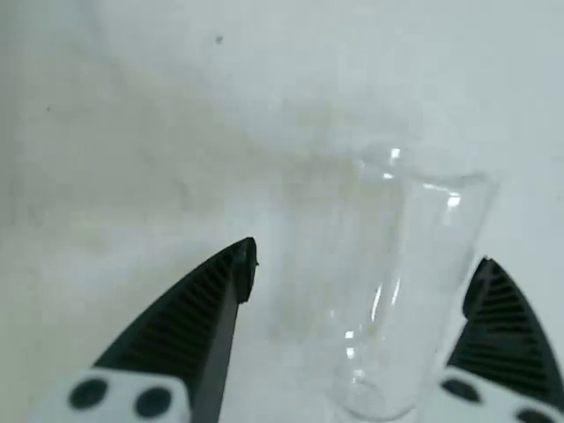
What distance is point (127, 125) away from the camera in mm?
153

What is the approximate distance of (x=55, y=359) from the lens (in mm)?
171

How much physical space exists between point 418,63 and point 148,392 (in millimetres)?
150

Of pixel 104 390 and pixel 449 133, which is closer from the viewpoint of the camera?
pixel 104 390

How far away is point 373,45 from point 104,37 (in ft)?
0.33

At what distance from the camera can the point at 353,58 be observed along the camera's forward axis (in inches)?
6.22

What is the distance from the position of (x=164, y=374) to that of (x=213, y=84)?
0.355 ft

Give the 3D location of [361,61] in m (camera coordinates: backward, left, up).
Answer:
(-0.159, -0.028, 0.060)

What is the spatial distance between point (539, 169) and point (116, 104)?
0.18 metres

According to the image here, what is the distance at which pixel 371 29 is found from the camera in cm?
15.7

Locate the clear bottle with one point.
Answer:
(405,292)

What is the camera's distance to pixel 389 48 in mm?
159

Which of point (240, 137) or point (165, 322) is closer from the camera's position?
point (165, 322)

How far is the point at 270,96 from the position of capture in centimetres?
15.6

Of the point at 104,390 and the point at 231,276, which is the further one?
the point at 231,276

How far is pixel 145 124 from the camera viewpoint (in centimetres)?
15.4

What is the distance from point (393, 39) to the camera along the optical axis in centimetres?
15.9

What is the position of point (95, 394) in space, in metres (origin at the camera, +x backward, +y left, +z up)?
(-0.076, 0.037, -0.035)
